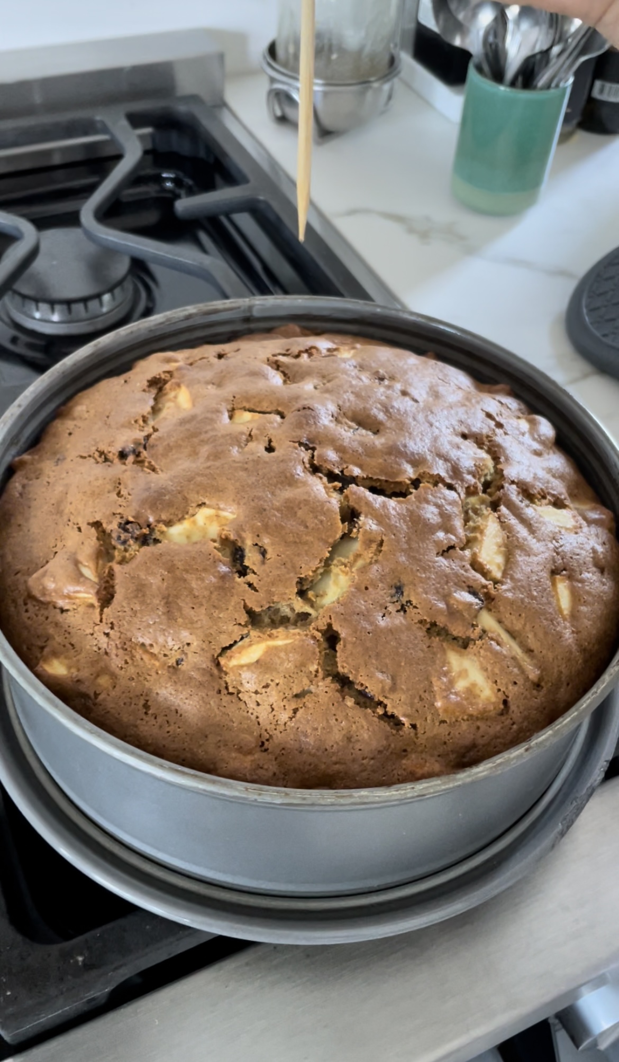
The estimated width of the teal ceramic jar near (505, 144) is 7.7 centimetres.
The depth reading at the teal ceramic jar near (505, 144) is 99.7 centimetres.
